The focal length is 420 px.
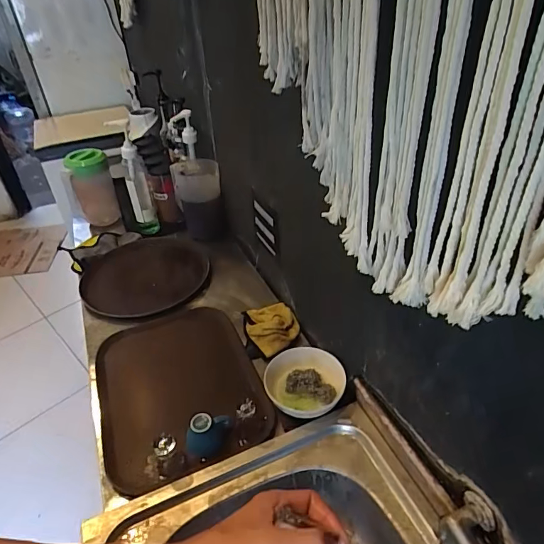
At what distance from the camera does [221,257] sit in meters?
1.216

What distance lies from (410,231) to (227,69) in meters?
0.607

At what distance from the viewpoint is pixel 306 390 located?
784mm

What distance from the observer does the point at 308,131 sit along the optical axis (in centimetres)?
51.5

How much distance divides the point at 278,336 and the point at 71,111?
1659mm

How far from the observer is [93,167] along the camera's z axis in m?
1.198

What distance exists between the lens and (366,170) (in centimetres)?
42.5

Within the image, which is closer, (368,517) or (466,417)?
(466,417)

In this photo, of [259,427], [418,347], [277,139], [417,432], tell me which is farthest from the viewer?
[277,139]

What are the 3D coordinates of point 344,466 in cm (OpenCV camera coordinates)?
(12.0, 32.2, 69.0)

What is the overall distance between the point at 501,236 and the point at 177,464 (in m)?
0.641

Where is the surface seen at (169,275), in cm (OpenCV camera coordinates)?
(-29.4, 1.1, 119.7)

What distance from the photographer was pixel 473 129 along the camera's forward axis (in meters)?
0.296

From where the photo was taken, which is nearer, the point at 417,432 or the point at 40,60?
the point at 417,432

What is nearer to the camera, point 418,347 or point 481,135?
point 481,135

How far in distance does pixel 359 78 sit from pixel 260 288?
28.43 inches

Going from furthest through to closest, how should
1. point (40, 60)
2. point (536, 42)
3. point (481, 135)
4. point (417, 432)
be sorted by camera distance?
point (40, 60) > point (417, 432) > point (481, 135) > point (536, 42)

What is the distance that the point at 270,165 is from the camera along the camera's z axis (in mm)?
1134

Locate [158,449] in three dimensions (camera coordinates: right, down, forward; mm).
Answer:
(-183, 286, 676)

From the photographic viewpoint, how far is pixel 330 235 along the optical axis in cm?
77.3

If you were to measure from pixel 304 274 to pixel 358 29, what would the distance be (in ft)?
1.809

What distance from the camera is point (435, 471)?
1.924 feet

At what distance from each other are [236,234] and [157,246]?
263mm
